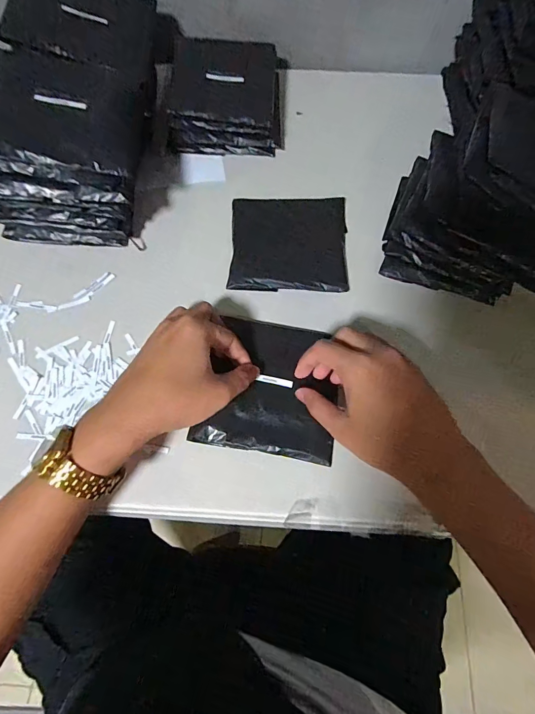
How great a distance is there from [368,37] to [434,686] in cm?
83.9

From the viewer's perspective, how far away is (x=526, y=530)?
0.903ft

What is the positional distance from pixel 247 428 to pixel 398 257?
0.804 feet

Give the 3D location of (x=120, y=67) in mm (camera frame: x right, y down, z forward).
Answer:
(-166, -327, 437)

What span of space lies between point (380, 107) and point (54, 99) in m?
0.440

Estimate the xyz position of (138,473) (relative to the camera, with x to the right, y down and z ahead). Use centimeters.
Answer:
(-11.6, 10.5, 34.7)

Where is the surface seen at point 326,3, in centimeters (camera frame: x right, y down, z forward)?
(7.7, -46.2, 50.4)

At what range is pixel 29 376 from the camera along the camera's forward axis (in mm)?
379

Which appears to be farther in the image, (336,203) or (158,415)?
(336,203)

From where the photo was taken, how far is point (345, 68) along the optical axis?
0.555 meters

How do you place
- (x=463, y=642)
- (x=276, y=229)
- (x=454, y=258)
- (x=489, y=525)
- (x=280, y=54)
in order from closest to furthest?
(x=489, y=525)
(x=454, y=258)
(x=276, y=229)
(x=280, y=54)
(x=463, y=642)

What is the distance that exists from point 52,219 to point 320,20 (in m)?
0.442

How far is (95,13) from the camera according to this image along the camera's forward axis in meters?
0.418

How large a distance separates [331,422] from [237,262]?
0.210m

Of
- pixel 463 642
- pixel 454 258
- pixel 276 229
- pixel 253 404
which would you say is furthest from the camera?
pixel 463 642

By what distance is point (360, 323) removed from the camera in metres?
0.413

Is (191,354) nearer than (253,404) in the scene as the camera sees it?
Yes

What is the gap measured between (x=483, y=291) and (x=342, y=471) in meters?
0.242

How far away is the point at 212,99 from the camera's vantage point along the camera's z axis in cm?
47.8

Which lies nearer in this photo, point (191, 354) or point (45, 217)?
point (191, 354)

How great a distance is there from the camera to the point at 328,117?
22.75 inches

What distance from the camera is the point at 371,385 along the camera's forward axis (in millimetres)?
291

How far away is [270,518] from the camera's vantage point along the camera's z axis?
347 mm
